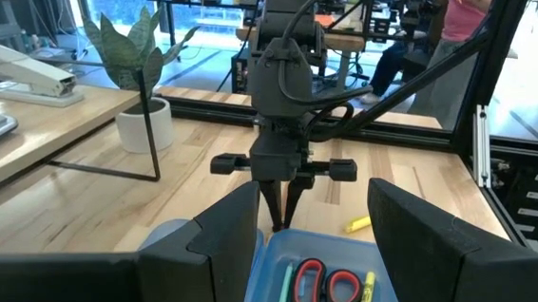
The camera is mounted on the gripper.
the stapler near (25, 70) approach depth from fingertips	0.261 meters
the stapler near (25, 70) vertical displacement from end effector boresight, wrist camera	up 0.010 meters
